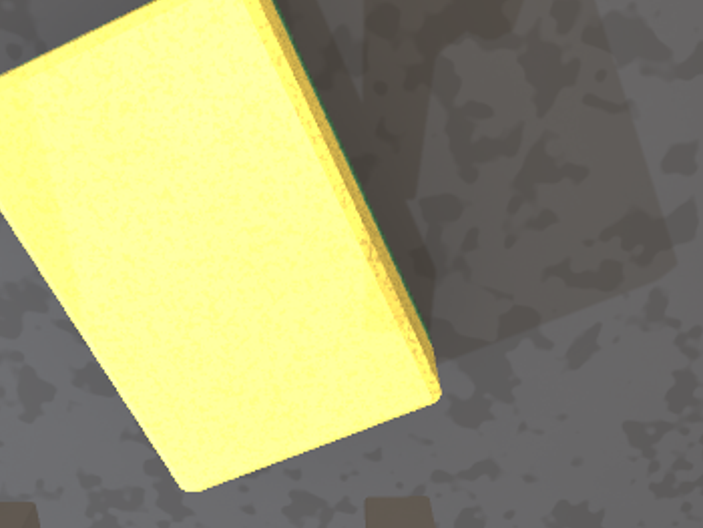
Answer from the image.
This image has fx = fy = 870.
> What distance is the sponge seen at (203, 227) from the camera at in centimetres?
15.2 cm
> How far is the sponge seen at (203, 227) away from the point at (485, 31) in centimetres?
6.5 cm
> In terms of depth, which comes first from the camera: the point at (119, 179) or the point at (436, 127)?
the point at (119, 179)
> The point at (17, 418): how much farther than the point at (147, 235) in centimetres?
4.5 cm
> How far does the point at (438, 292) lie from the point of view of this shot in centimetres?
18.6 cm
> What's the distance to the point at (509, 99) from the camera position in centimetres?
17.0 cm
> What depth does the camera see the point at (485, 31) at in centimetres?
16.5 cm
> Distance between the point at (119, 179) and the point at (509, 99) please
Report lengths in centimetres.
7.6 cm
